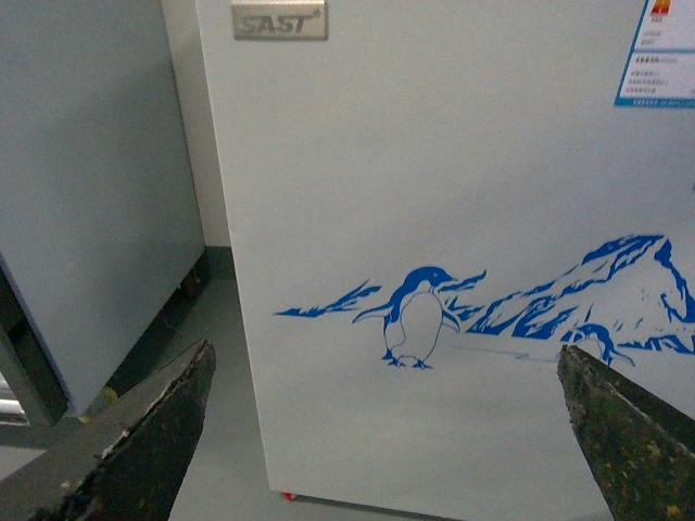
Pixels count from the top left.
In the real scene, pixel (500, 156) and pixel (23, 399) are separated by 716 millimeters, point to point.
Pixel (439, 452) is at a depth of 520 millimeters.
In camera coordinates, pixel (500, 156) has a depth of 342 millimeters.
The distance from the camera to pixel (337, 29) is 316 millimeters.
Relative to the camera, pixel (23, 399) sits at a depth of 626 millimeters.
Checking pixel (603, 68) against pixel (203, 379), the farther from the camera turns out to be pixel (603, 68).
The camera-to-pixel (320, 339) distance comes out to 461 millimeters.
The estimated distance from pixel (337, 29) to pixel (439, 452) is 462 millimeters.
